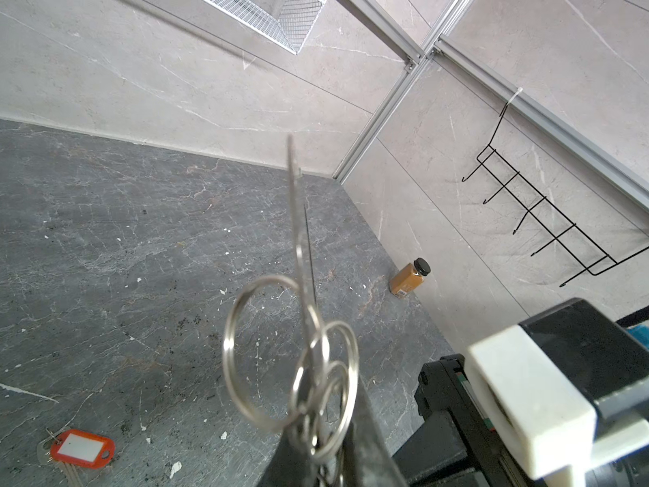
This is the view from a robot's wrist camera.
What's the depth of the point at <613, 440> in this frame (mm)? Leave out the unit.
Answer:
80
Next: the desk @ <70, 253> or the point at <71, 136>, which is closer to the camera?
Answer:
desk @ <70, 253>
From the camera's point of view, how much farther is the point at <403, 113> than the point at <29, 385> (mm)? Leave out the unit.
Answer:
541
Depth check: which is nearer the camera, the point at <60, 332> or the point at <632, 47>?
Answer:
point at <60, 332>
